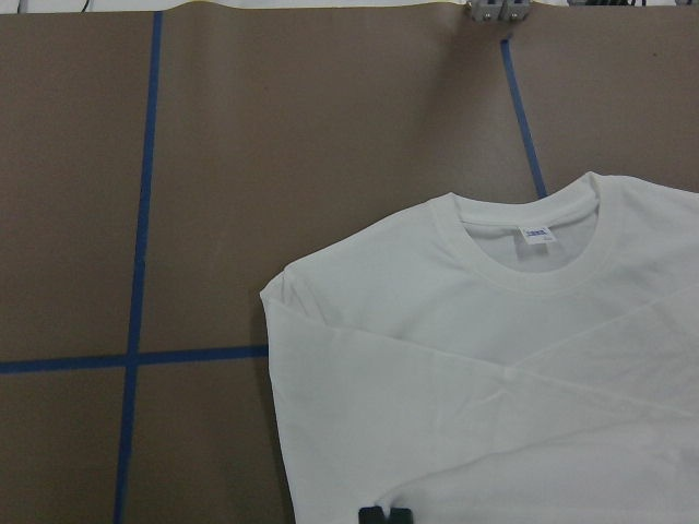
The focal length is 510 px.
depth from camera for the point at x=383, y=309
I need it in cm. 46.1 centimeters
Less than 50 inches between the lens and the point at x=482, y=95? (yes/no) yes
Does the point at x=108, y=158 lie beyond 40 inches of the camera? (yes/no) no
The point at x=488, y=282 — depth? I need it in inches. 18.8 inches
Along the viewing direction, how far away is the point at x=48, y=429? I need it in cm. 41.1 centimeters
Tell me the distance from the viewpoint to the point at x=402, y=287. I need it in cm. 47.0 centimeters
